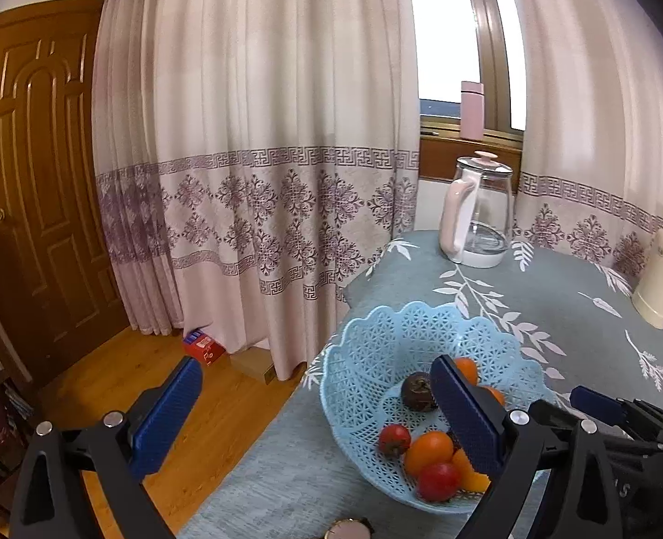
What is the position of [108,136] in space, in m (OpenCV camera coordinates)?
(-0.965, -0.604, 0.864)

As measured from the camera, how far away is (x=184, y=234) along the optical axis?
1.04 m

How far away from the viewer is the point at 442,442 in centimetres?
17.0

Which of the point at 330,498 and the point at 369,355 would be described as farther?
the point at 369,355

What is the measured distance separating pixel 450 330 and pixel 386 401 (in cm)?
10.6

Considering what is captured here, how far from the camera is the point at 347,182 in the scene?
0.71m

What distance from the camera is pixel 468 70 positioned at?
2.058 ft

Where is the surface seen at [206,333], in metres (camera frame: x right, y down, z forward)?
(-0.601, 0.306, 1.256)

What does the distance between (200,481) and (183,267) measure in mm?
848

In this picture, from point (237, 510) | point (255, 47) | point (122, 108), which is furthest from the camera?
point (122, 108)

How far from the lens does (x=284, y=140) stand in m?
0.73

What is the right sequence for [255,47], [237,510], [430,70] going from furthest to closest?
[430,70] → [255,47] → [237,510]

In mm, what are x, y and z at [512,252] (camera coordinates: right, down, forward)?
(397, -40, 530)

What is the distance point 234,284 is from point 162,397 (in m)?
1.01

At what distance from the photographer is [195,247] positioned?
3.569ft

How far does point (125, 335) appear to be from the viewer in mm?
1328

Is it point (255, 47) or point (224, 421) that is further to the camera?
point (224, 421)

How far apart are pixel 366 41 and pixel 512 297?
638 mm

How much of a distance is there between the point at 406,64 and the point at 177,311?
142.5 centimetres

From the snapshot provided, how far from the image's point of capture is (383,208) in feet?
2.30

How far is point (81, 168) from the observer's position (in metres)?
0.97

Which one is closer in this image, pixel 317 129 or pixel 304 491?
pixel 304 491

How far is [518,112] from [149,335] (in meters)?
1.93
